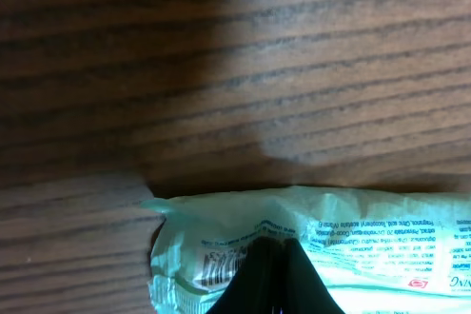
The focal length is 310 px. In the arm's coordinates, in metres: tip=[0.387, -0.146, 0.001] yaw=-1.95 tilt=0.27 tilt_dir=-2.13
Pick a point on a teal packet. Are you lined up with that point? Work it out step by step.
Teal packet: pixel (414, 253)
Spot straight below the gripper: (265, 227)
Gap right in the picture ~ 0.043 m
Gap up in the picture ~ -0.001 m
Picture right, in the arm's axes = (cos(yaw), sin(yaw)) = (cos(-1.95), sin(-1.95)) = (-0.370, -0.929)
Picture up, in the arm's axes = (-sin(yaw), cos(yaw)) = (0.929, -0.370)
Move = gap right * picture right + gap up * picture up = 0.043 * (-0.370, -0.929) + (-0.001) * (0.929, -0.370) = (-0.017, -0.040) m
New position = tip + move = (0.387, -0.146) + (-0.017, -0.040) = (0.370, -0.186) m
Distance to move = sqrt((-0.017)**2 + (-0.040)**2) = 0.043 m
Lined up (within 0.02 m)? 0.043 >= 0.02, so no
